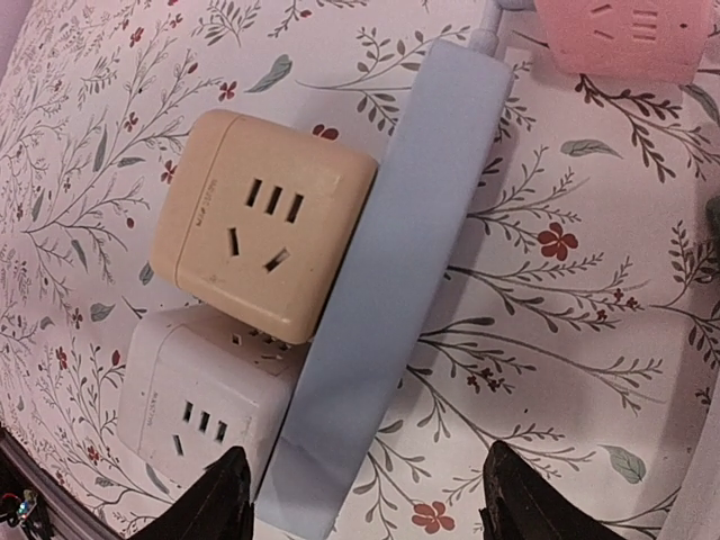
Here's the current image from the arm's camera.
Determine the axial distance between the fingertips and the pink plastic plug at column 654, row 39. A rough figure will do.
about 5 cm
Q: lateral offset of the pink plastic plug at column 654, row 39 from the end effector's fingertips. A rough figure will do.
right by 10 cm
